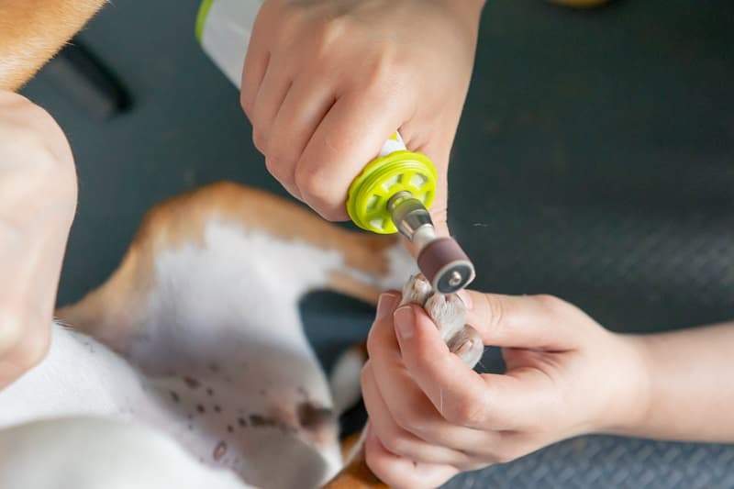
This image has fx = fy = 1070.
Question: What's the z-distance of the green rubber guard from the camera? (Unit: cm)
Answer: The camera is 41.3 cm from the green rubber guard.

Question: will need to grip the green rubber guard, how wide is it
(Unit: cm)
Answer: I'd estimate 3.8 cm.

